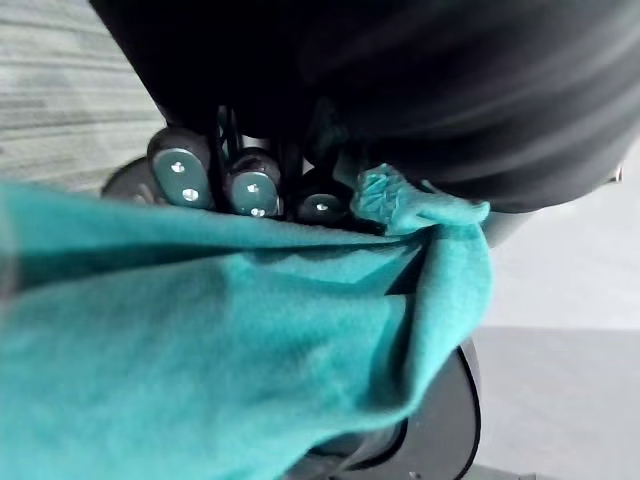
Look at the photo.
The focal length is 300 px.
[INFO] camera depth of the point at (318, 146) (mm): 79
[INFO] camera depth of the point at (162, 153) (mm): 75
[INFO] camera depth of the point at (16, 272) (mm): 67
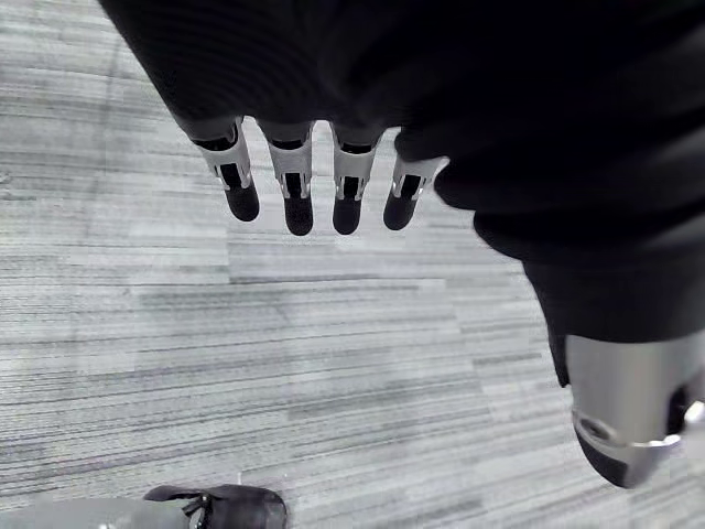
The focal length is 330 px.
[INFO] camera depth of the point at (39, 159) (mm): 579
[INFO] camera depth of the point at (435, 282) (mm): 714
[INFO] camera depth of the point at (300, 90) (mm): 70
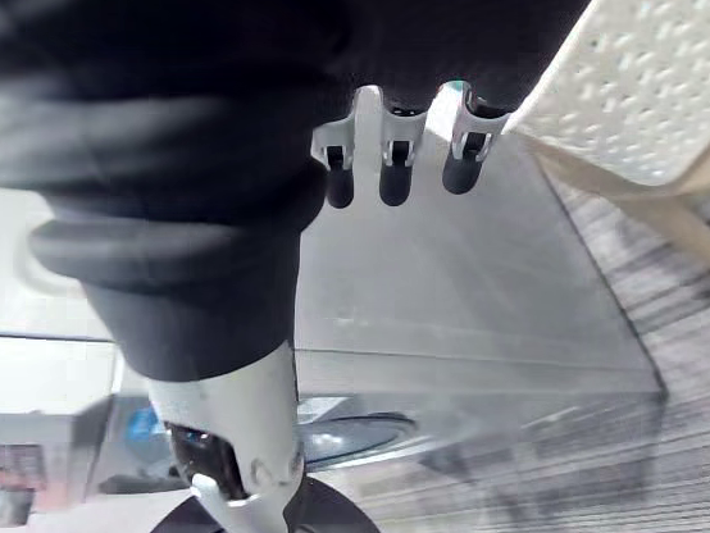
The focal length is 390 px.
[INFO] camera depth of the point at (704, 32) (mm): 180
[INFO] camera depth of the point at (574, 367) (mm): 466
[INFO] camera depth of the point at (262, 496) (mm): 70
